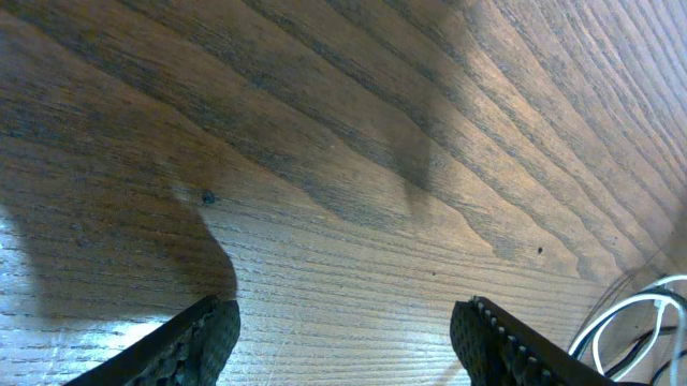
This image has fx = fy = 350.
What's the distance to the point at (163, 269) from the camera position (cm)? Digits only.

8.8

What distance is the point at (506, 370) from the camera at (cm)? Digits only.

7.3

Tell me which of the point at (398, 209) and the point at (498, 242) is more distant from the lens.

point at (498, 242)

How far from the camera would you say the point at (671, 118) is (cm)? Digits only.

18.8

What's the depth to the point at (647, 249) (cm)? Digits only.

23.9

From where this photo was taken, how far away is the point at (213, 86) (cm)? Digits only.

7.9

